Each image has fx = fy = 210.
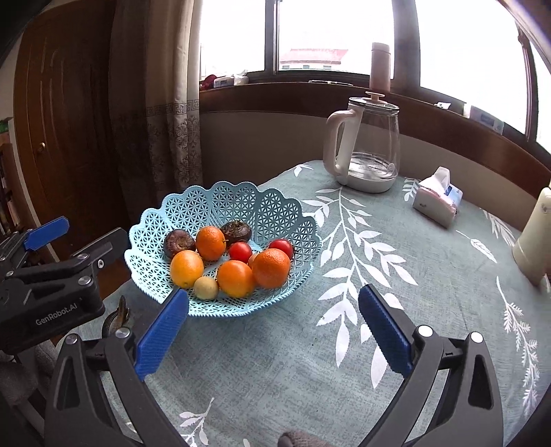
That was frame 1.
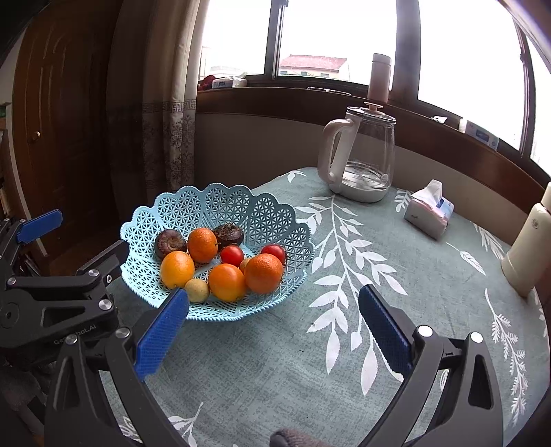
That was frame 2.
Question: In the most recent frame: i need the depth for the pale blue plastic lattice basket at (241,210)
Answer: 304 mm

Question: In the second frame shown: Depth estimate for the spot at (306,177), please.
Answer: 479 mm

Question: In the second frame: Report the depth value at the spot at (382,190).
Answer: 407 mm

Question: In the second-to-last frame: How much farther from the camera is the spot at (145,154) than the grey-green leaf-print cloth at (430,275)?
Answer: 826 mm

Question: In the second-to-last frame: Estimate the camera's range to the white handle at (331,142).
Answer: 358 mm

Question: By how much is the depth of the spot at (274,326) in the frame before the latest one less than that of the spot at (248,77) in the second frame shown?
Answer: 556 mm

